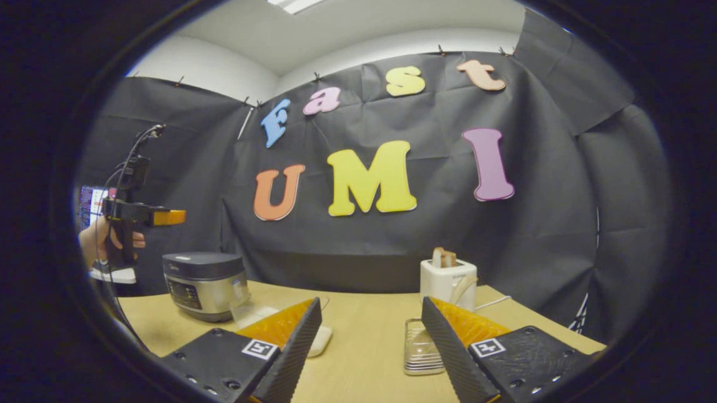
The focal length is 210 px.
Q1. please estimate depth for the surface at x=428, y=283
I need it in inches. A rough figure will do.
A1. 21 inches

Q2. please estimate depth for the cooker @ x=203, y=284
I need it in inches. A rough figure will do.
A2. 14 inches

Q3. please estimate depth for the white toaster @ x=448, y=279
I need it in inches. A rough figure will do.
A3. 18 inches

